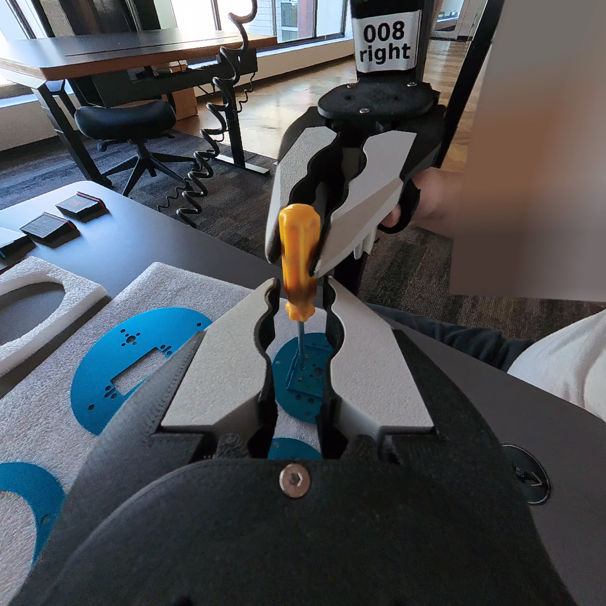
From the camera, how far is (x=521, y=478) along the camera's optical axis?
17.3cm

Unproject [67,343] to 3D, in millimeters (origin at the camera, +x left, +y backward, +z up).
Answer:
(217, -234, -37)

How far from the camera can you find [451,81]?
162.71 inches

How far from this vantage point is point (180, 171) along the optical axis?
2008 mm

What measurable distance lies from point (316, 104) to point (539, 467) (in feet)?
13.35

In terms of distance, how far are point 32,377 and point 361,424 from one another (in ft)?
0.93

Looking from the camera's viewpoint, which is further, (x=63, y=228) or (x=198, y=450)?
(x=63, y=228)

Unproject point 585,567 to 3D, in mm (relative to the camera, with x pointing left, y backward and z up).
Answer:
(-162, -146, -152)

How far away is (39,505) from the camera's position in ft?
0.52

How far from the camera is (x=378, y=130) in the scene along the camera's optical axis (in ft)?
0.51

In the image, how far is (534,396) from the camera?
0.21 meters

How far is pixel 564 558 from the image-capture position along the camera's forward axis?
0.486 feet

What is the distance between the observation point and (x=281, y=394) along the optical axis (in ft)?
0.67

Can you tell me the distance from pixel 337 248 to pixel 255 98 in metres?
4.39

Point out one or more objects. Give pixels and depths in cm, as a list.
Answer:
- small blue perforated metal bracket [306, 377]: 21.1 cm
- dark grey desk [157, 236]: 34.6 cm
- round blue metal plate [295, 406]: 19.7 cm

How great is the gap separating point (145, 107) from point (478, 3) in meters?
7.05

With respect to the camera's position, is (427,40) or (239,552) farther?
(427,40)

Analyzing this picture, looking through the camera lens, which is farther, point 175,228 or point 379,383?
point 175,228
